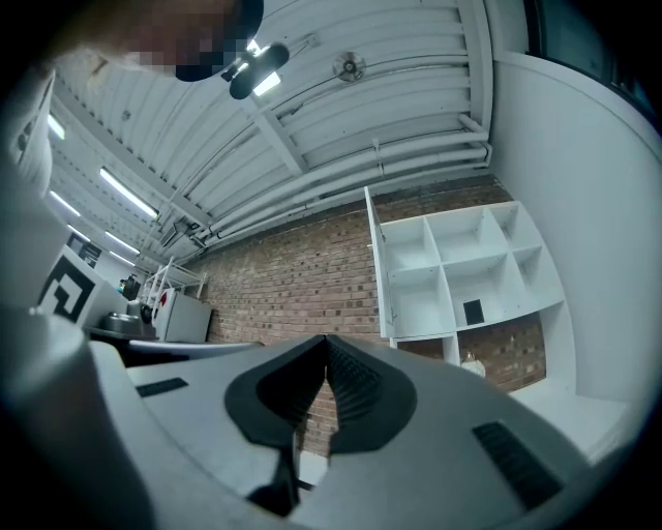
Prompt: Find a brick wall and give the pixel.
Response: x=301, y=278

